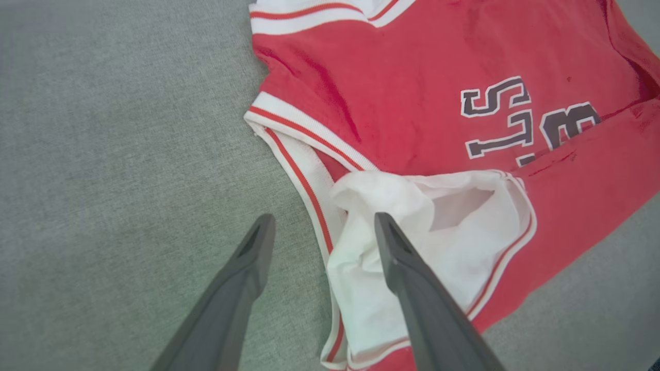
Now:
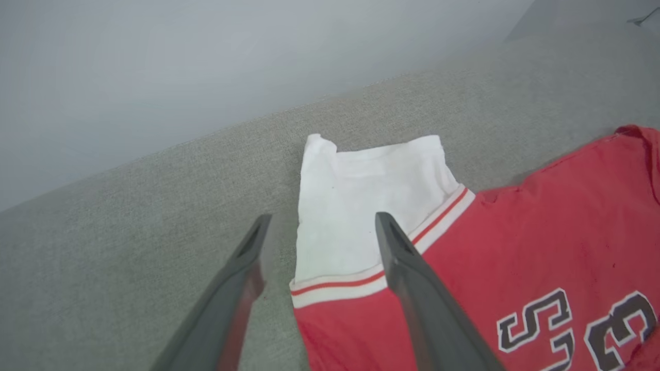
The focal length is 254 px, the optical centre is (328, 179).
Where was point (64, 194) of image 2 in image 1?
[50, 30]
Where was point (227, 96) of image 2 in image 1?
out of view
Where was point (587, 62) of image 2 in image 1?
out of view
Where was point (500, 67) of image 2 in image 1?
out of view
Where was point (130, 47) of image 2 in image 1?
out of view
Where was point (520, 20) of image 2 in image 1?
out of view
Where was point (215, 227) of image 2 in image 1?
[236, 70]
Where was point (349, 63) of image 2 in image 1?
out of view
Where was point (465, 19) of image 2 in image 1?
out of view
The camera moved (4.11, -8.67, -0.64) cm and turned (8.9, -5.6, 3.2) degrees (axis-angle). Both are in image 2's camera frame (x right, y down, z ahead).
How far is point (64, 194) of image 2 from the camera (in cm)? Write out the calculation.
In image 1: (50, 30)
Lens distortion: too large to triangulate
Depth ~ 22.2 cm
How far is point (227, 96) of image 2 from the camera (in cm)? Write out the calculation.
In image 1: out of view, so can't triangulate
Depth ~ 38.7 cm
